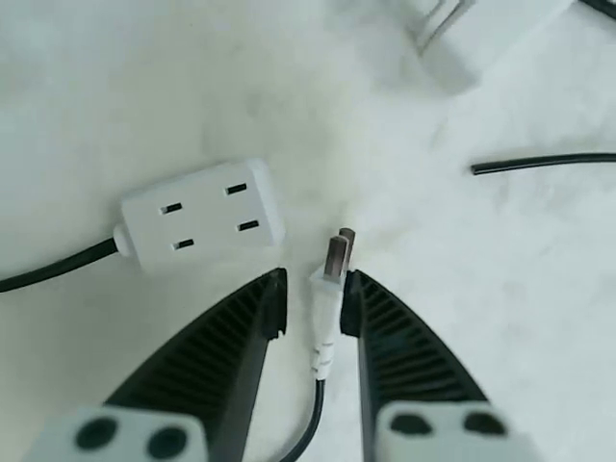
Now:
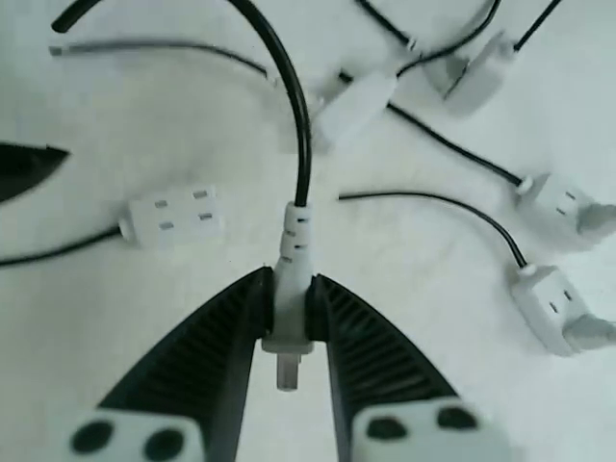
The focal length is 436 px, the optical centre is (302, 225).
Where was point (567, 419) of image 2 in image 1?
out of view
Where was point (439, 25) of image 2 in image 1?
out of view
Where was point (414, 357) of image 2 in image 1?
on the gripper
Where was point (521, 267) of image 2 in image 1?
out of view
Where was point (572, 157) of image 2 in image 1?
out of view
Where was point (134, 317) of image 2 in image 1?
hidden
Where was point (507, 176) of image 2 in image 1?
out of view
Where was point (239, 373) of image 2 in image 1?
on the gripper
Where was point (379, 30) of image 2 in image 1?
out of view
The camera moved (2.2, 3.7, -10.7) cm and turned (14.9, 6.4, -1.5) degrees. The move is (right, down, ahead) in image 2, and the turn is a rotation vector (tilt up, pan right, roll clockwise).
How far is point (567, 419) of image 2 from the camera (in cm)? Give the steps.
Same point in image 1: out of view, so can't triangulate
Estimated depth ≈ 25.9 cm
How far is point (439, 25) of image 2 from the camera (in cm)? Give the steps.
Same point in image 1: out of view, so can't triangulate
Estimated depth ≈ 29.6 cm
